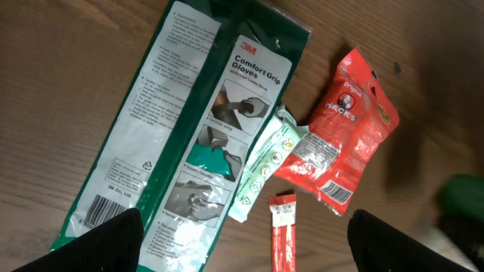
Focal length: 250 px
- the green glove pack less than 62 millimetres from the end effector fingertips
1: No 2: Yes
- 1
